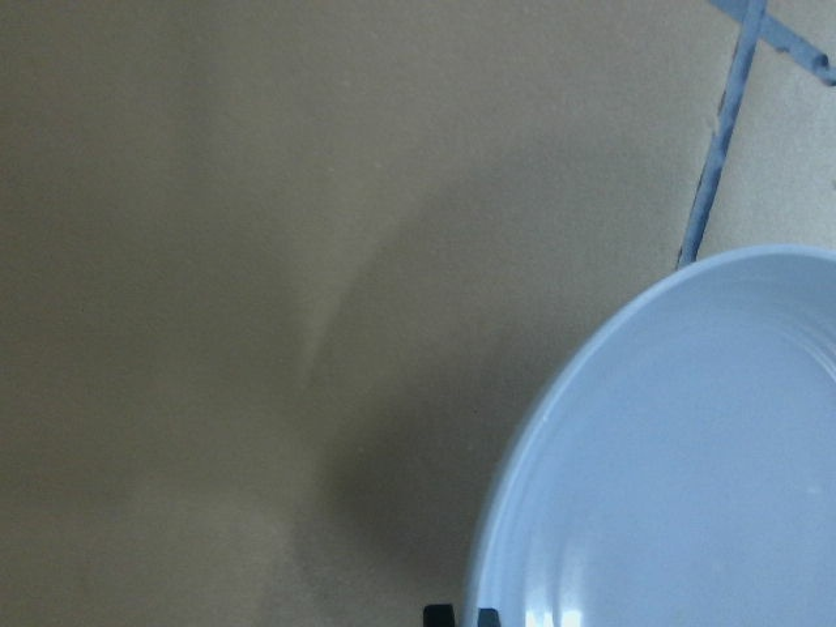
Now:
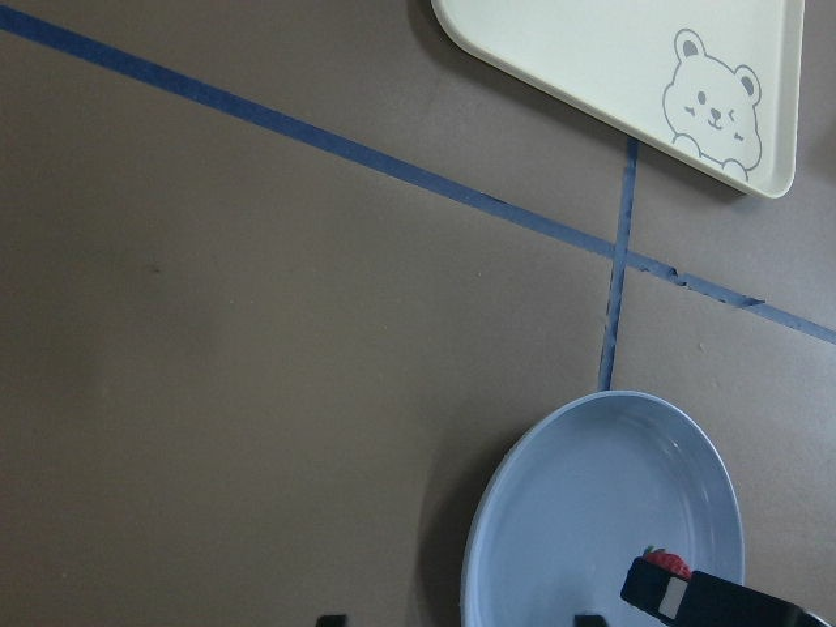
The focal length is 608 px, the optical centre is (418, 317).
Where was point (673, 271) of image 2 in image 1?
[823, 59]
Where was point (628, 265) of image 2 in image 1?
[762, 39]
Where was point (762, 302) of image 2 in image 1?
out of view
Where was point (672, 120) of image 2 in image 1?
out of view
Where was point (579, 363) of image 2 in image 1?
[665, 188]
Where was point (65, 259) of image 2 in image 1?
out of view
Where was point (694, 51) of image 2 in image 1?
out of view
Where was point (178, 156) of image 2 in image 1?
out of view
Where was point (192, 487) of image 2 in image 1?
out of view
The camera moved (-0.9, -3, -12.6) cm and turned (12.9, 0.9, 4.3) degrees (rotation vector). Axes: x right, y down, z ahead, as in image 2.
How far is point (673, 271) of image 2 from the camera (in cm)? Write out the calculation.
Match in image 1: (823, 59)
Lens distortion: small
Without the rotation = (823, 59) rotated by (-12.9, -0.9, -4.3) degrees = (768, 184)
Disparity in x = 768 - 673 = 95 px
Pixels from centre = 768 - 418 = 350 px
Depth = (focal length * move right - pixels from centre * move ahead) / disparity = (608 * (-0.9) - 350 * (-12.6)) / 95 = (-547.2 - (-4410)) / 95 = 3862.8 / 95 = 40.7 cm
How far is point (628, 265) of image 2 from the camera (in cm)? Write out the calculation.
Match in image 1: (762, 39)
Lens distortion: small
Without the rotation = (762, 39) rotated by (-12.9, -0.9, -4.3) degrees = (709, 171)
Disparity in y = 171 - 265 = -94 px
Pixels from centre = 171 - 317 = -146 px
Depth = (focal length * move down - pixels from centre * move ahead) / disparity = (608 * (-3) - (-146) * (-12.6)) / (-94) = (-1824 - 1839.6) / (-94) = -3663.6 / (-94) = 39.0 cm
